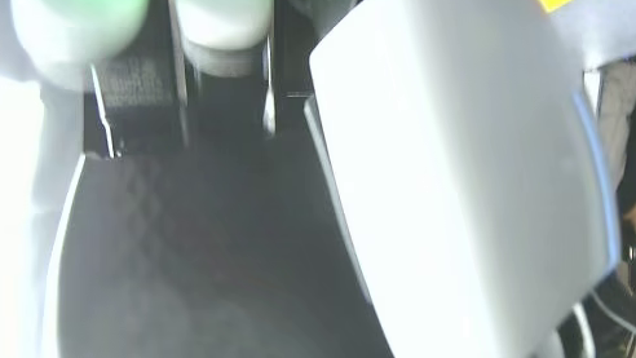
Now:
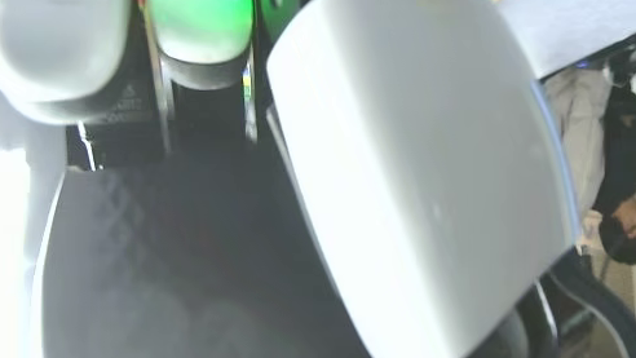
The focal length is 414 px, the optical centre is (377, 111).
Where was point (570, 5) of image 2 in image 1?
out of view
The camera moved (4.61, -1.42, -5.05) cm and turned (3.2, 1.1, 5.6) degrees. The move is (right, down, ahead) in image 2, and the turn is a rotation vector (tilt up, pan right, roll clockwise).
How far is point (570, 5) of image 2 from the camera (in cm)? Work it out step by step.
In image 1: out of view, so can't triangulate
Depth by eye ~ 33.4 cm
